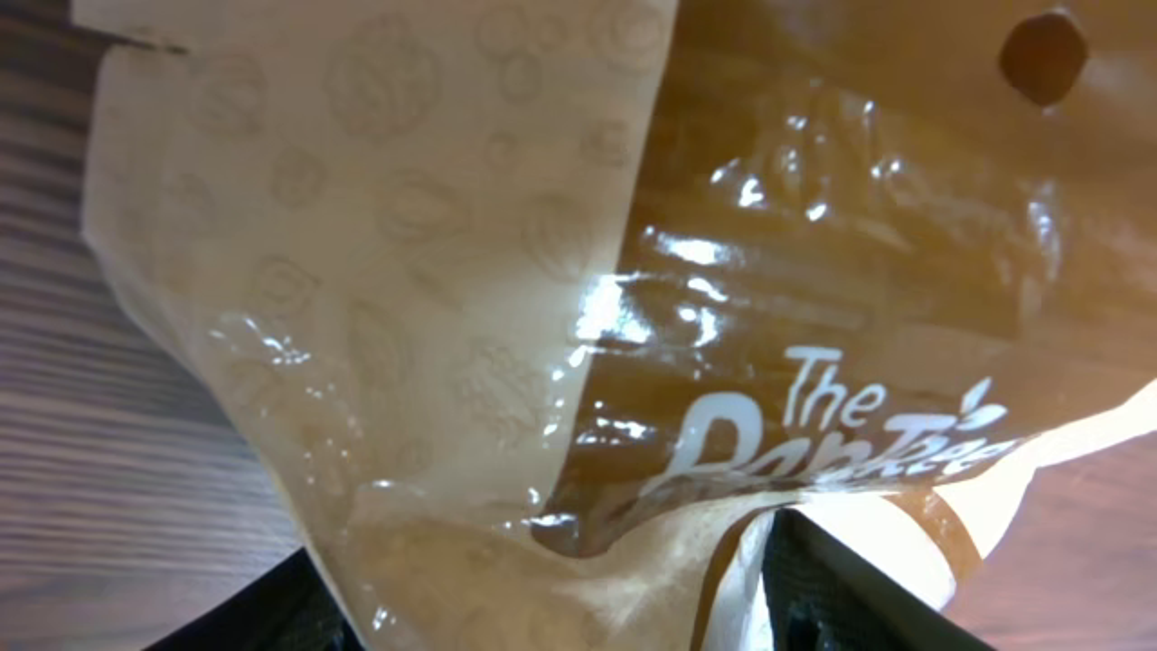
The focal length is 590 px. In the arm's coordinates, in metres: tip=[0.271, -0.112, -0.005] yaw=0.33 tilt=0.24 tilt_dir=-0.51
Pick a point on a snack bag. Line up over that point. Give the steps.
Snack bag: at (427, 219)
Where the gripper would land: (568, 497)
Error right in the image ≈ -0.015 m
Error up in the image ≈ 0.058 m
Image right, in the arm's axes = (cos(yaw), sin(yaw)) = (cos(0.33), sin(0.33)) = (0.946, 0.324)
Image up, in the arm's axes = (-sin(yaw), cos(yaw)) = (-0.324, 0.946)
Move = error right × image right + error up × image up = -0.015 × (0.946, 0.324) + 0.058 × (-0.324, 0.946) = (-0.033, 0.050) m
Target = tip + move = (0.271, -0.112) + (-0.033, 0.050) = (0.238, -0.062) m
Length of the move = √((-0.033)² + 0.050²) = 0.060 m
Already lined up (within 0.02 m)? 0.060 ≥ 0.02, so no
